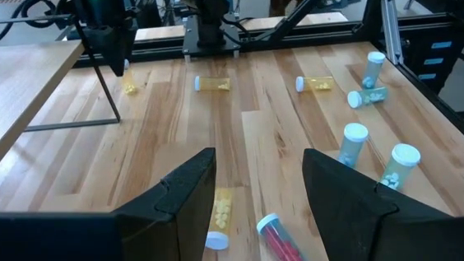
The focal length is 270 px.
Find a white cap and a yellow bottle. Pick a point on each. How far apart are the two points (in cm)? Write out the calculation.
White cap: at (406, 153), depth ≈ 28.3 cm
Yellow bottle: at (307, 83), depth ≈ 47.3 cm
Difference in the image plane ≈ 11.3 cm
Depth difference = 47.3 - 28.3 = 19.0 cm
Total distance = √(difference in the image plane² + depth difference²) = √(11.3² + 19.0²) = 22.1 cm
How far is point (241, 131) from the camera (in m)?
0.41
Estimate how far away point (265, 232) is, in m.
0.27
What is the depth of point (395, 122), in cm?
40.3
